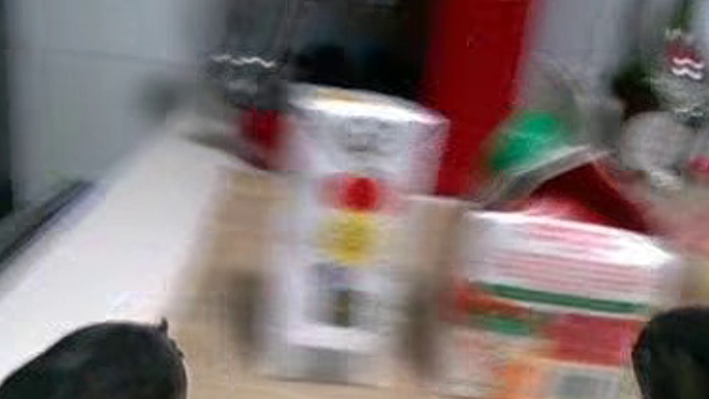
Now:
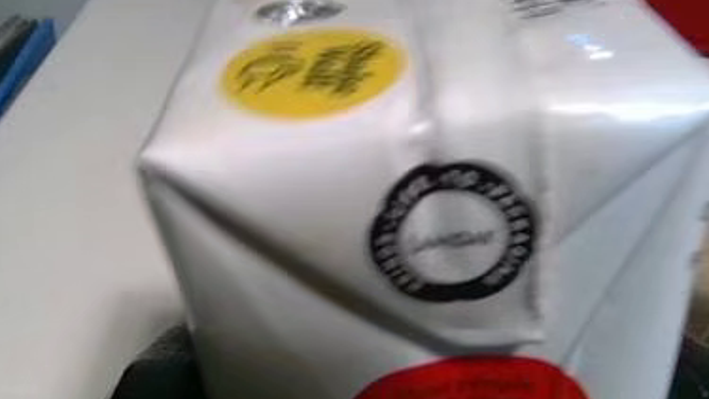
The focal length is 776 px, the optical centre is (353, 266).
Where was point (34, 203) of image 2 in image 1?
[112, 226]
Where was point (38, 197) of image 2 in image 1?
[114, 224]
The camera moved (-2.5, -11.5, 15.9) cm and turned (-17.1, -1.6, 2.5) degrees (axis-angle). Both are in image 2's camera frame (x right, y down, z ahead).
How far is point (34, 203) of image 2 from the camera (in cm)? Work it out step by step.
Match in image 1: (112, 226)
Lens distortion: small
Without the rotation = (112, 226) rotated by (17.1, 1.6, -2.5) degrees = (115, -5)
Shift in y = -5 − 203 = -208 px
Pixels from centre = -5 − 266 = -271 px
Depth = (focal length × move down − pixels from centre × move ahead) / shift = (776 × (-11.5) − (-271) × 15.9) / (-208) = (-8924 − (-4308.9)) / (-208) = -4615.1 / (-208) = 22.2 cm
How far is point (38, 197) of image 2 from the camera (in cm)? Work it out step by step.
Match in image 1: (114, 224)
Lens distortion: small
Without the rotation = (114, 224) rotated by (17.1, 1.6, -2.5) degrees = (117, -7)
Shift in y = -7 − 197 = -204 px
Pixels from centre = -7 − 266 = -273 px
Depth = (focal length × move down − pixels from centre × move ahead) / shift = (776 × (-11.5) − (-273) × 15.9) / (-204) = (-8924 − (-4340.7)) / (-204) = -4583.3 / (-204) = 22.5 cm
